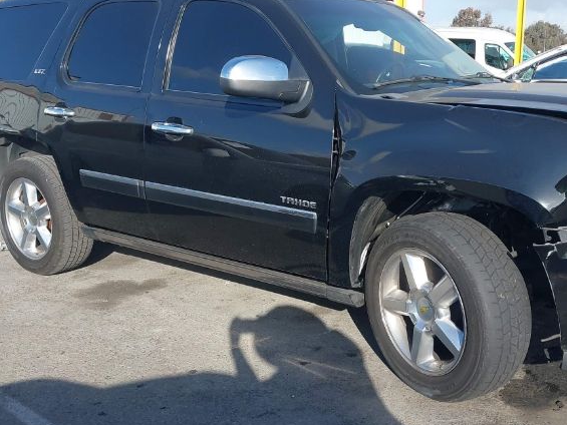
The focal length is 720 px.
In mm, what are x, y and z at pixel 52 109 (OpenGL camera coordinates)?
(-1516, 678, -4833)

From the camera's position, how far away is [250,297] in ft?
15.6

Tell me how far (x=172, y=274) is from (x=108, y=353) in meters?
1.42

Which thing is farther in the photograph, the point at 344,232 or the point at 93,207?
the point at 93,207

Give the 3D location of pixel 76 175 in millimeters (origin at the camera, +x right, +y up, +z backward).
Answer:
(-1347, 240, -4794)

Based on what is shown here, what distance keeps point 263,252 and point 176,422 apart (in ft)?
3.47

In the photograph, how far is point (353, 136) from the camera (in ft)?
11.1

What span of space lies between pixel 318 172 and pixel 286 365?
3.35ft

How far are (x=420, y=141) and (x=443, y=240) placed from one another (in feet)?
1.45

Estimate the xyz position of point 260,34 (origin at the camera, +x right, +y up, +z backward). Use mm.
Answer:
(-123, 957, -3872)

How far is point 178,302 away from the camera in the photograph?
4707mm

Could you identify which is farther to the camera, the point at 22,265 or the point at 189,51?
the point at 22,265

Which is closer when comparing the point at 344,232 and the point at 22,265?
the point at 344,232

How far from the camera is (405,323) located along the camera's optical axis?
11.6 feet

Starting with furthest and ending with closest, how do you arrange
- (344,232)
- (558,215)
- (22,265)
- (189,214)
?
(22,265), (189,214), (344,232), (558,215)

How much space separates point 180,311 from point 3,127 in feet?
6.52

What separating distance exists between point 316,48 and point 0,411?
227 centimetres

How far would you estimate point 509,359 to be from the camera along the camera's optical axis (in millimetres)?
3002

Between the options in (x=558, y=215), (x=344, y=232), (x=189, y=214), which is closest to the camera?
(x=558, y=215)

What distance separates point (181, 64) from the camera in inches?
164

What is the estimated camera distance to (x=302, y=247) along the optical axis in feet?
12.0

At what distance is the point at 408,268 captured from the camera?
10.7 feet

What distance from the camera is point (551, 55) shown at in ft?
28.7
